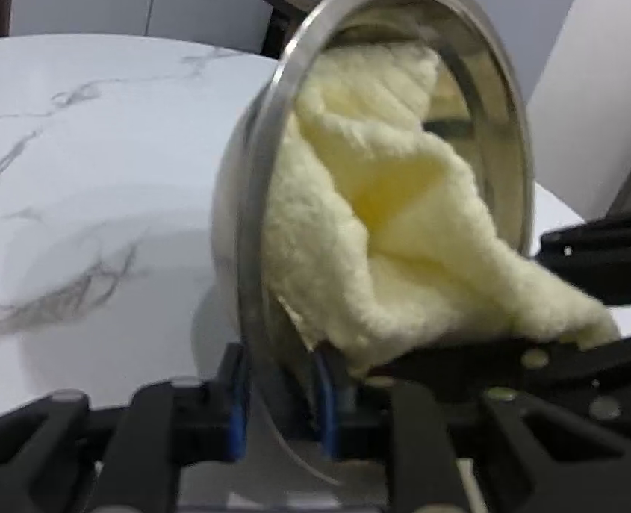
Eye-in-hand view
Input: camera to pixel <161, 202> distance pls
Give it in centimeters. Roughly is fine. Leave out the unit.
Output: 24
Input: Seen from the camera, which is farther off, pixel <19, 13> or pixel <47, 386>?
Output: pixel <19, 13>
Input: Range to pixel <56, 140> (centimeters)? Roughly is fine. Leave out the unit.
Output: 25
